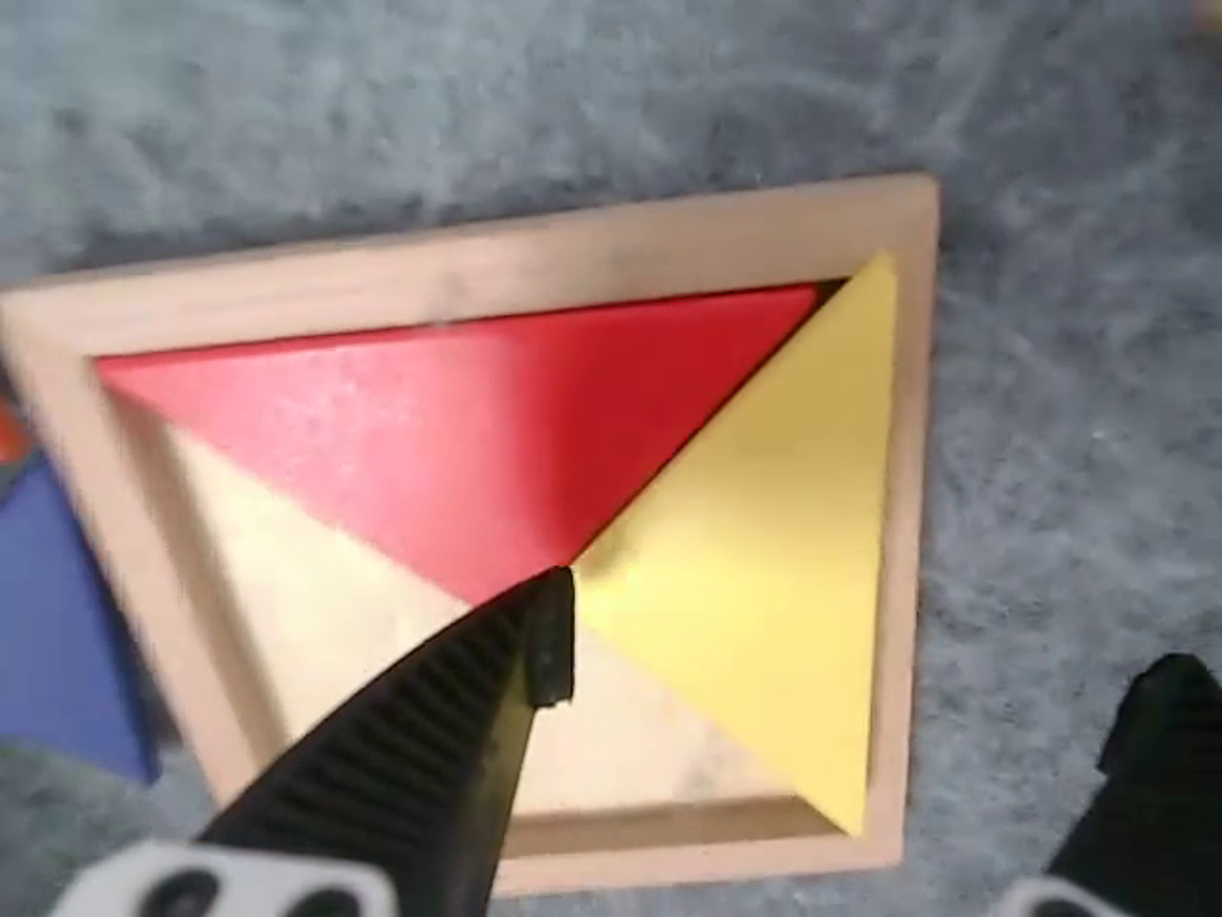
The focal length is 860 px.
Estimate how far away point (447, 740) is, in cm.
9.3
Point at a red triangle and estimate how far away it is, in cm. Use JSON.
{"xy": [472, 447], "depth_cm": 12.2}
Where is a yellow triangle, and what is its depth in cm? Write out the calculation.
Location: (732, 581)
Opposite edges: (608, 529), (880, 546)
Apparent span = √((880 - 608)² + (546 - 529)²) = 273 px
Physical span ≈ 4.1 cm
Distance from the camera = focal length · physical span / apparent span = 860 · 4.1 / 273 = 12.9 cm
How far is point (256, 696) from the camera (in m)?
0.152
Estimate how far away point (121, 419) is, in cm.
12.4
